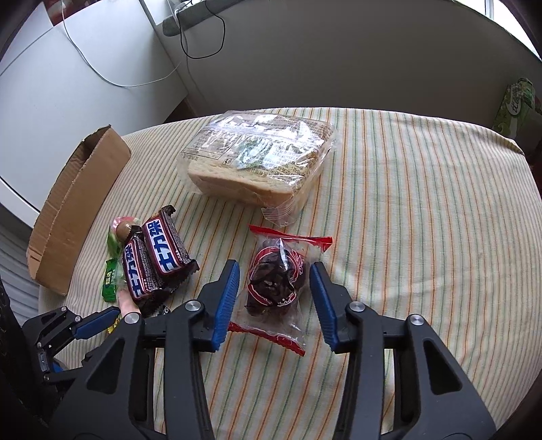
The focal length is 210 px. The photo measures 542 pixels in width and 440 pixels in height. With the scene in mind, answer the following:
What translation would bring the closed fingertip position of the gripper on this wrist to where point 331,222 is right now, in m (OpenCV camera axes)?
(0.041, -0.030, 0.016)

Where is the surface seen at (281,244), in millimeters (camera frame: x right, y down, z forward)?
(5, 17, 116)

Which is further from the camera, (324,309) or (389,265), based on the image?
(389,265)

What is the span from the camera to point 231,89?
1.944ft

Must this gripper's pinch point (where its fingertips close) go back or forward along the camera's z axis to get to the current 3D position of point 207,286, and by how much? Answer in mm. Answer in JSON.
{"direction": "back", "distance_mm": 37}

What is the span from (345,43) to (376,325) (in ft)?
1.931

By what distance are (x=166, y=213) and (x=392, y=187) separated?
7.56 inches

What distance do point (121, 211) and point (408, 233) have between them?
0.297 meters

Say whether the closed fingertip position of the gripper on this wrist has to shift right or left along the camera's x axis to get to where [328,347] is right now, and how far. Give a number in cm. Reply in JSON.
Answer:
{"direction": "right", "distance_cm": 3.2}

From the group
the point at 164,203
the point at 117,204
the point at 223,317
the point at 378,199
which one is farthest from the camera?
the point at 117,204

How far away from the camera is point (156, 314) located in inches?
5.35

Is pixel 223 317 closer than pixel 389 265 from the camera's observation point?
Yes

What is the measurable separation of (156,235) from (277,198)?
0.340ft

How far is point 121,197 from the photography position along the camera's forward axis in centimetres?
22.3

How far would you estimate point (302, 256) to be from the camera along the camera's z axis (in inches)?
4.51

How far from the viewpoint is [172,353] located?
0.049 meters

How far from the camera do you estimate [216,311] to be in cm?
7.5

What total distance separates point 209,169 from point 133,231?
0.308 ft

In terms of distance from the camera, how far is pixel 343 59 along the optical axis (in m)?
0.417

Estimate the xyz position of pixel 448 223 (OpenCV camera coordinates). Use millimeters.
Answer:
(135, 8, 118)

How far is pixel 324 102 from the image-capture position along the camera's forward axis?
56.0 cm

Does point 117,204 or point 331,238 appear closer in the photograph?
point 331,238

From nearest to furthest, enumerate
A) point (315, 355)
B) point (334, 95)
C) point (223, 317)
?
point (223, 317) < point (315, 355) < point (334, 95)

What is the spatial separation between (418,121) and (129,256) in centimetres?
31.5

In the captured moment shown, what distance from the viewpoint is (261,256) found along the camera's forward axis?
4.47 inches

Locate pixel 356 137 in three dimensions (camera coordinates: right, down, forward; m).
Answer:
(0.080, -0.073, 0.178)

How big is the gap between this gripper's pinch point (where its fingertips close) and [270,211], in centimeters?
4.3
